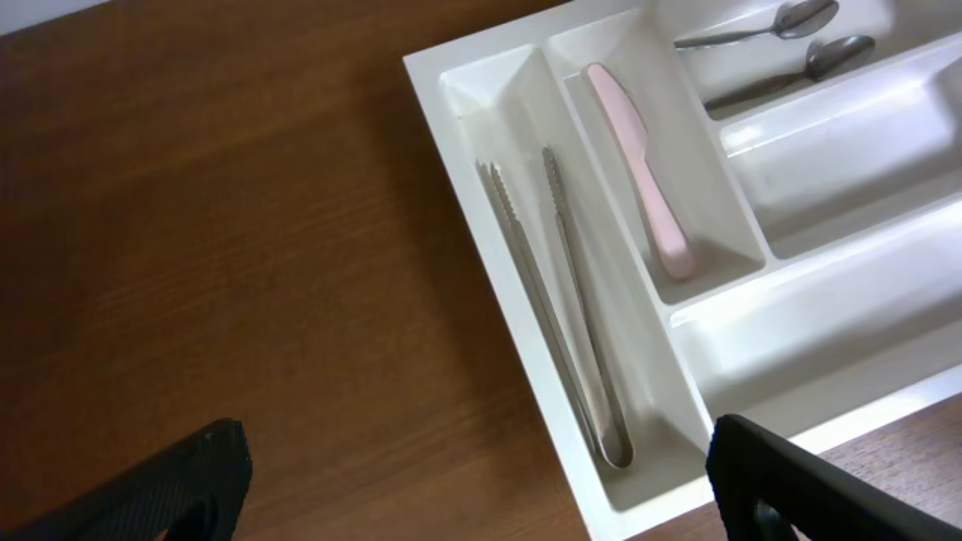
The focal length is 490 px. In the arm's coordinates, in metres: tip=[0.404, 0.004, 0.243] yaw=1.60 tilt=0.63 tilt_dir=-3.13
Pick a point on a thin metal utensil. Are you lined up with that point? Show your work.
Thin metal utensil: at (582, 380)
Spot straight below the gripper: (475, 380)
Offset right in the picture: about 0.076 m
Offset up in the picture: about 0.000 m
Picture right, in the arm's axes = (cos(yaw), sin(yaw)) = (cos(1.60), sin(1.60)) = (-0.029, 1.000)
Picture up, in the arm's axes = (-sin(yaw), cos(yaw)) = (-1.000, -0.029)
Move = offset right * picture right + offset up * picture up = 0.076 * (-0.029, 1.000) + 0.000 * (-1.000, -0.029) = (-0.002, 0.076) m
Goal = tip + move = (0.404, 0.004) + (-0.002, 0.076) = (0.402, 0.080) m
Distance to move = sqrt((-0.002)^2 + 0.076^2) = 0.076 m
Lined up (within 0.02 m)? 0.076 >= 0.02, so no
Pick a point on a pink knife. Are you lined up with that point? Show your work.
Pink knife: at (672, 247)
Spot straight below the gripper: (475, 380)
Offset right in the picture: about 0.144 m
Offset up in the picture: about 0.097 m
Picture right, in the arm's axes = (cos(yaw), sin(yaw)) = (cos(1.60), sin(1.60)) = (-0.029, 1.000)
Picture up, in the arm's axes = (-sin(yaw), cos(yaw)) = (-1.000, -0.029)
Move = offset right * picture right + offset up * picture up = 0.144 * (-0.029, 1.000) + 0.097 * (-1.000, -0.029) = (-0.101, 0.141) m
Goal = tip + move = (0.404, 0.004) + (-0.101, 0.141) = (0.303, 0.145) m
Distance to move = sqrt((-0.101)^2 + 0.141^2) = 0.173 m
Lined up (within 0.02 m)? 0.173 >= 0.02, so no
